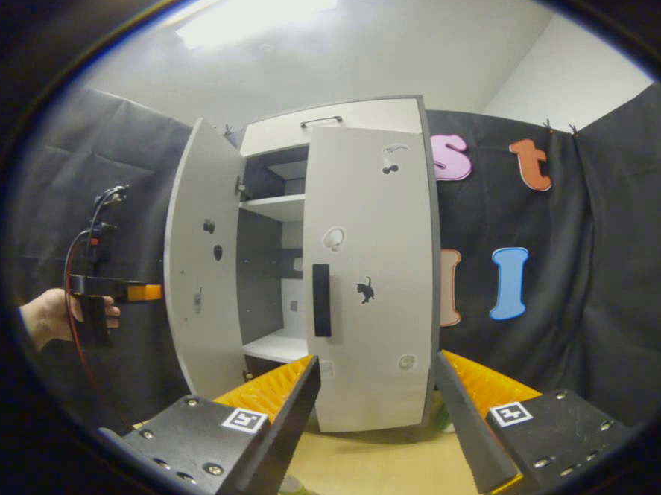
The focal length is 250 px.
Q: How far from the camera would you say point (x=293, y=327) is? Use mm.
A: I'd estimate 871 millimeters.
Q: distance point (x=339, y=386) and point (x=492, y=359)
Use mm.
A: ~732 millimeters
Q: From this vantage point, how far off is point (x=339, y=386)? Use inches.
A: About 16.0 inches from the camera.
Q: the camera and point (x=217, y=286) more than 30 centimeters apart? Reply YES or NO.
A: YES
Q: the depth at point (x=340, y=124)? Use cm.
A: About 55.2 centimeters from the camera.
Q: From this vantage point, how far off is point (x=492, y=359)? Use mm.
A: 705 millimeters or so.
